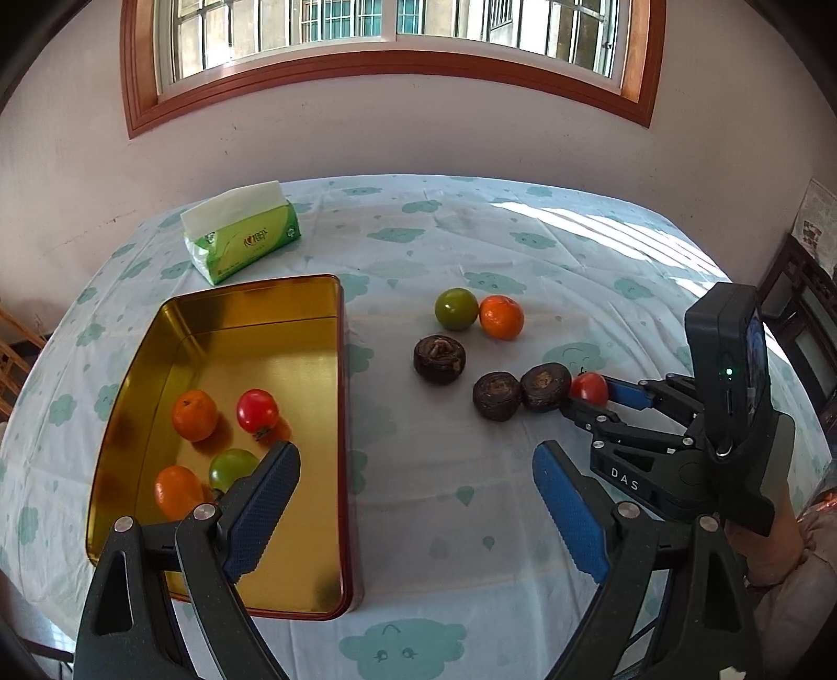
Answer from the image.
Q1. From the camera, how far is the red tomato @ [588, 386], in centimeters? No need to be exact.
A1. 21

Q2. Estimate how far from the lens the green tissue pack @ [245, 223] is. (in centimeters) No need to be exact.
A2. 31

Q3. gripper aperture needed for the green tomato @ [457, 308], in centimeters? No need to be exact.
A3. 4

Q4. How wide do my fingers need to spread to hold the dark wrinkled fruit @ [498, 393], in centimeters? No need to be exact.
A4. 3

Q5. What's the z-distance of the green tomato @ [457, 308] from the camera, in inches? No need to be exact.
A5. 10

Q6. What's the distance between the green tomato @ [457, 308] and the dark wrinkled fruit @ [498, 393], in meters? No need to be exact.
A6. 0.08

